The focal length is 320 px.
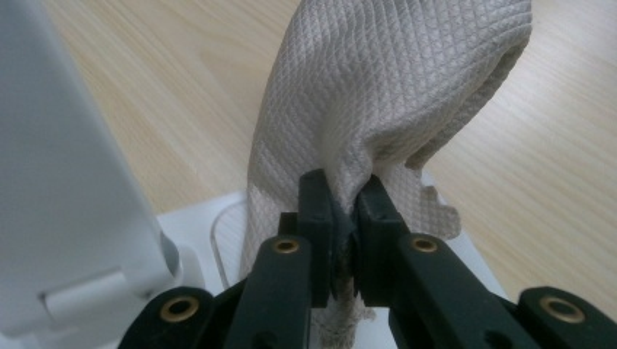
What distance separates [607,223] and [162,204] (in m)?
0.219

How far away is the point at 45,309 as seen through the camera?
0.076 m

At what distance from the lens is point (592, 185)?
0.173 m

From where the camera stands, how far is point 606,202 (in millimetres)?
168

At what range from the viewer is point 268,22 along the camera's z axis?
22.3 cm

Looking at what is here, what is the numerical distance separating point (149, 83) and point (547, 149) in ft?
0.770

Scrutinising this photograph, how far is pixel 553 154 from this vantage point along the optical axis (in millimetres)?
182

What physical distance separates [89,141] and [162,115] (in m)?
0.113

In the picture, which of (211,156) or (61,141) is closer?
(61,141)

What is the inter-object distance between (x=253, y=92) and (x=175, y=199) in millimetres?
78

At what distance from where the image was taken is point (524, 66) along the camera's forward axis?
8.99 inches

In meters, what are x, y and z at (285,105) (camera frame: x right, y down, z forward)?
(-0.007, -0.021, 0.097)

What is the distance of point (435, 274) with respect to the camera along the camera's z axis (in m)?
0.059

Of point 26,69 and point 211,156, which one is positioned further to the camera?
point 211,156

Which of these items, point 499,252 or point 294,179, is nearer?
point 294,179

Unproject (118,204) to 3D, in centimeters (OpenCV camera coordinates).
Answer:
(-4.4, 0.7, 7.4)

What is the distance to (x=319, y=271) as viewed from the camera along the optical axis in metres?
0.076

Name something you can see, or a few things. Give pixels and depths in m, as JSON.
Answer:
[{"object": "bunched beige cloth", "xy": [379, 93], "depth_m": 0.082}]
